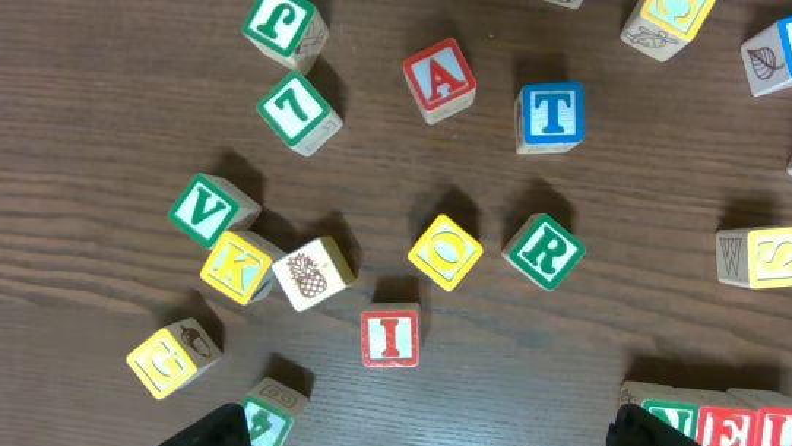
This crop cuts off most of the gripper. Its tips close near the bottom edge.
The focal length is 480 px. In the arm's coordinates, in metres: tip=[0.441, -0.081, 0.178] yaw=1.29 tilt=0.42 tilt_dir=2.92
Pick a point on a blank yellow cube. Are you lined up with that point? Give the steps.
Blank yellow cube: pixel (763, 255)
Spot straight below the gripper: (429, 310)
Error right in the image ≈ 0.170 m
Error up in the image ≈ 0.035 m
Image right, in the arm's axes = (cos(yaw), sin(yaw)) = (cos(1.29), sin(1.29)) = (0.277, 0.961)
Image up, in the arm's axes = (-sin(yaw), cos(yaw)) = (-0.961, 0.277)
Move = error right * image right + error up * image up = 0.170 * (0.277, 0.961) + 0.035 * (-0.961, 0.277) = (0.013, 0.173) m
Target = tip + move = (0.441, -0.081) + (0.013, 0.173) = (0.454, 0.092) m
Length of the move = sqrt(0.013^2 + 0.173^2) = 0.173 m
Lined up (within 0.02 m)? 0.173 >= 0.02, so no
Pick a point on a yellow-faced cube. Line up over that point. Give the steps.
Yellow-faced cube: pixel (444, 255)
Spot straight below the gripper: (429, 310)
Error right in the image ≈ 0.007 m
Error up in the image ≈ 0.032 m
Image right, in the arm's axes = (cos(yaw), sin(yaw)) = (cos(1.29), sin(1.29)) = (0.277, 0.961)
Image up, in the arm's axes = (-sin(yaw), cos(yaw)) = (-0.961, 0.277)
Move = error right * image right + error up * image up = 0.007 * (0.277, 0.961) + 0.032 * (-0.961, 0.277) = (-0.029, 0.016) m
Target = tip + move = (0.441, -0.081) + (-0.029, 0.016) = (0.412, -0.065) m
Length of the move = sqrt((-0.029)^2 + 0.016^2) = 0.033 m
Lined up before the move (within 0.02 m)? 0.033 >= 0.02, so no
